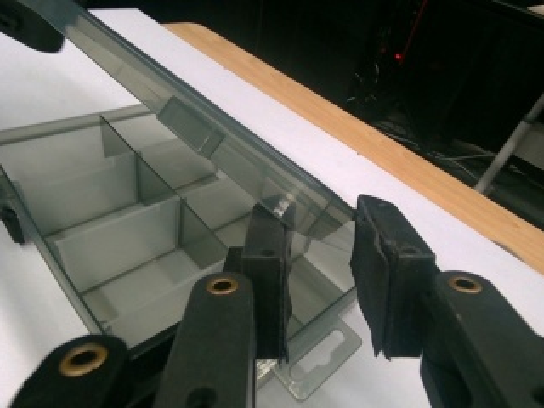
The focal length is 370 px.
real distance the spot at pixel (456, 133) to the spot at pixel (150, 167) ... 192 cm
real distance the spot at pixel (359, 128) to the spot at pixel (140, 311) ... 36 cm
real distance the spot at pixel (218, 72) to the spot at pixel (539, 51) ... 155 cm
